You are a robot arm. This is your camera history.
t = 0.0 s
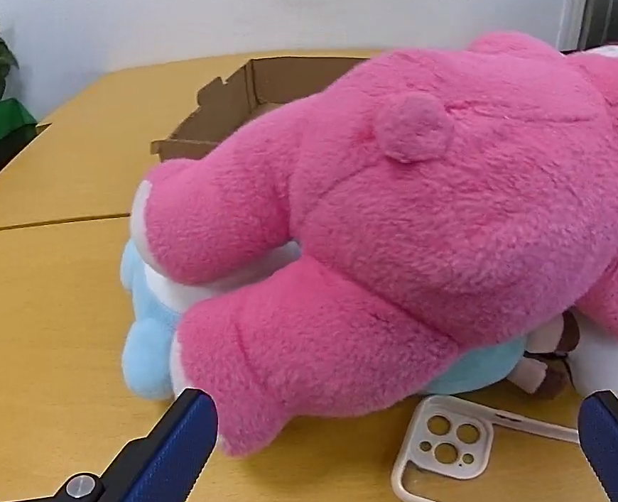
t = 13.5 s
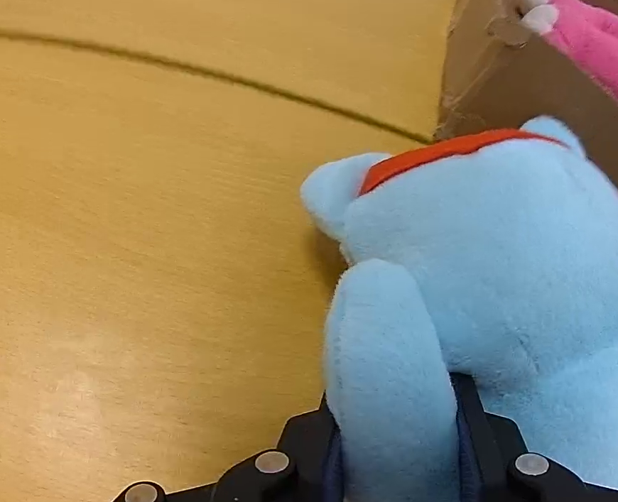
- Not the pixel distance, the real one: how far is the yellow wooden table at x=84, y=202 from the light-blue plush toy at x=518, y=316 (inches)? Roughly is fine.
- 7 inches.
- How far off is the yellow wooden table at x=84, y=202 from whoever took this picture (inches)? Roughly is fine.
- 7 inches.
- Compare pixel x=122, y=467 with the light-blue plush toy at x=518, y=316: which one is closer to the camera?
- The light-blue plush toy at x=518, y=316.
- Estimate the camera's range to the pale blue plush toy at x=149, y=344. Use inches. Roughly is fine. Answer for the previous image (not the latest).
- 10 inches.
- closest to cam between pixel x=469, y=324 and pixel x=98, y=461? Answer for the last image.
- Pixel x=469, y=324.
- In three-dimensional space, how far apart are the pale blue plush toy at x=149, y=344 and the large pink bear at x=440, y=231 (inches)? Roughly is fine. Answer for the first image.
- 7 inches.
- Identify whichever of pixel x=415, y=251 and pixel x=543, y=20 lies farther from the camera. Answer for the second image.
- Pixel x=543, y=20.
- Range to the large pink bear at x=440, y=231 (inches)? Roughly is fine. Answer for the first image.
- 6 inches.
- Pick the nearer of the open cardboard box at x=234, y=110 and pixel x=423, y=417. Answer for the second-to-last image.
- Pixel x=423, y=417.
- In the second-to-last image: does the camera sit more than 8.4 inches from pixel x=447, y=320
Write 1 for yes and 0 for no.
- 0
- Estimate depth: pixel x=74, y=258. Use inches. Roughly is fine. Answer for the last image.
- 7 inches.
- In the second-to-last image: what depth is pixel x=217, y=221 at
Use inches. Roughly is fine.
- 8 inches.
